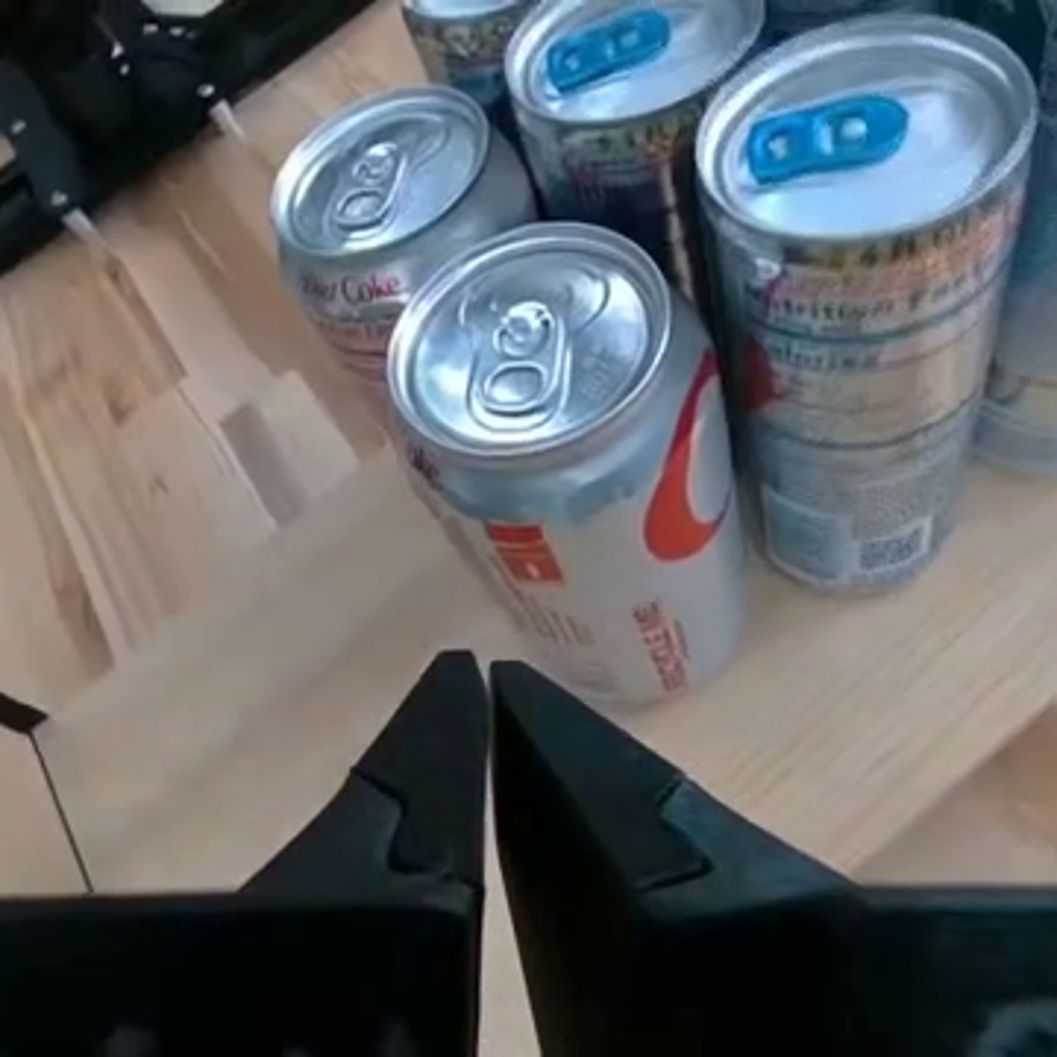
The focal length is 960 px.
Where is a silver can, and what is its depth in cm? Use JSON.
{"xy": [861, 145], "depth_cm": 15.6}
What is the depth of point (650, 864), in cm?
6.1
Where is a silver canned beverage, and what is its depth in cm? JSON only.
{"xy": [556, 391], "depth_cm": 17.0}
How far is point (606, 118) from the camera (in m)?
0.18
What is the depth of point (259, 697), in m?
0.31
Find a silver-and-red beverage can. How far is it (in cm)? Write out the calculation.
Pixel: (400, 186)
Edge pixels: (309, 315), (473, 105)
Apparent size = sqrt((473 - 309)^2 + (315 - 105)^2) = 266 px
Physical size ≈ 6.1 cm
Depth = focal length * physical size / apparent size = 960 * 6.1 / 266 = 22.0 cm
